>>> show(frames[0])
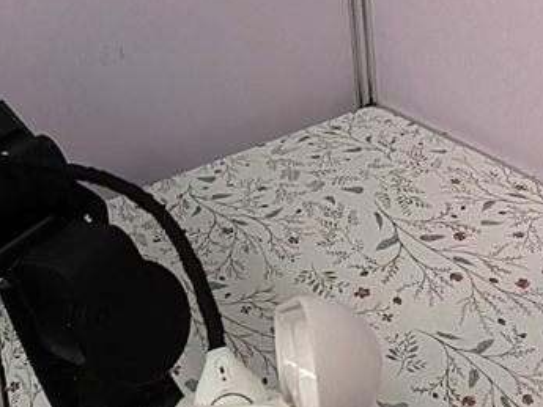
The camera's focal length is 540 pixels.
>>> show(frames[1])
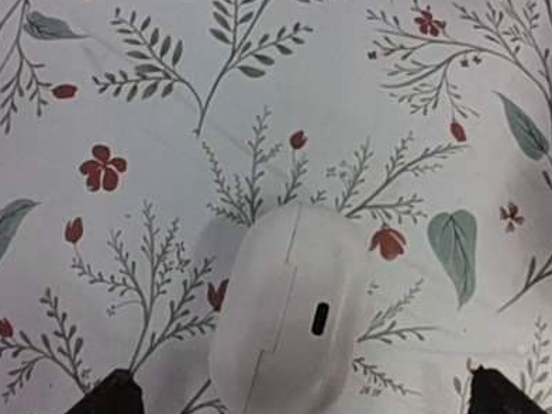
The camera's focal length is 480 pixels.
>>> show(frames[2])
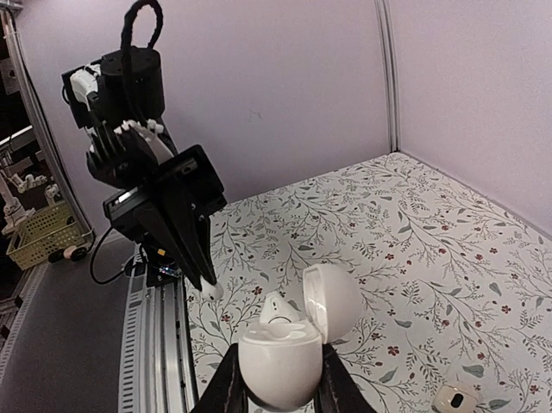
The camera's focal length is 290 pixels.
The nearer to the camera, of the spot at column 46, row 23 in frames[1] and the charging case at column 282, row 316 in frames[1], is the charging case at column 282, row 316 in frames[1].
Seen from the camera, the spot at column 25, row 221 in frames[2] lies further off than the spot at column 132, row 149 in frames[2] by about 63.5 cm.
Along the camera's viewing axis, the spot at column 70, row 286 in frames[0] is 20.6 cm out.
